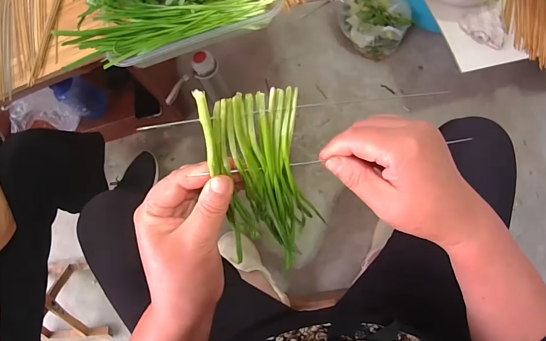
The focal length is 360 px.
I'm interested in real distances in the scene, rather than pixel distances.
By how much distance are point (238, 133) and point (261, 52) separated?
2.857 ft

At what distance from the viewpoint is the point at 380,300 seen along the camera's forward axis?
0.468 metres

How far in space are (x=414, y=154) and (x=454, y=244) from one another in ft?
0.287

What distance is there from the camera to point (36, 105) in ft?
2.834

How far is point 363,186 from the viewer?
0.265m

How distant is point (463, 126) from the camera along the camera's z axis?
1.658 ft

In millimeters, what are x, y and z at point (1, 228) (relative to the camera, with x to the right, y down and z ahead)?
(-431, 101, 454)

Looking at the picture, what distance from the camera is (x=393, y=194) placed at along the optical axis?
0.253 meters

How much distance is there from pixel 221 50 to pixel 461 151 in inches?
31.20

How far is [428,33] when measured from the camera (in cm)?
100.4

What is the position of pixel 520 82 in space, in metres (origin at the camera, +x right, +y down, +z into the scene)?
(0.831, -0.274, 0.960)

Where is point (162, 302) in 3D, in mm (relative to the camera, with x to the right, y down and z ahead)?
(-83, 104, 259)

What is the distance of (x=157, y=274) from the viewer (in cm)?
25.6

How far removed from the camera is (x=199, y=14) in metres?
0.503

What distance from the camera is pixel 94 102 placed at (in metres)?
0.876

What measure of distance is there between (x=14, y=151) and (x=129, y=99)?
0.468 meters

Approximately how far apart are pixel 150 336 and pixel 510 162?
0.535 m
